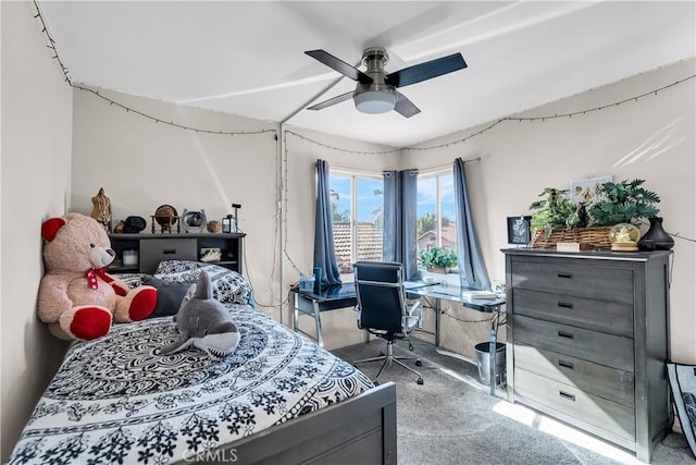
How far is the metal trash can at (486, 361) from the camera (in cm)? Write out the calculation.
Endpoints: (487, 341), (487, 385)
Real span ≈ 38.2 cm
Span in pixels = 385 − 341 = 44 px
Focal length ≈ 330 px
Depth = focal length × real span ÷ span in pixels = 330 × 38.2 ÷ 44 = 286.5 cm
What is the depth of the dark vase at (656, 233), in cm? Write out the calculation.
Endpoints: (638, 242), (674, 242)
Real span ≈ 24.0 cm
Span in pixels = 674 − 638 = 36 px
Depth = focal length × real span ÷ span in pixels = 330 × 24.0 ÷ 36 = 220.0 cm
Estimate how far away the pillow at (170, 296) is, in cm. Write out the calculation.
Endpoints: (142, 283), (193, 283)
Real span ≈ 34.6 cm
Span in pixels = 193 − 142 = 51 px
Depth = focal length × real span ÷ span in pixels = 330 × 34.6 ÷ 51 = 223.9 cm
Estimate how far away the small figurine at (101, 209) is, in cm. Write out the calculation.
Endpoints: (101, 187), (110, 232)
Real span ≈ 33.0 cm
Span in pixels = √((110 − 101)² + (232 − 187)²) = 46 px
Depth = focal length × real span ÷ span in pixels = 330 × 33.0 ÷ 46 = 236.7 cm
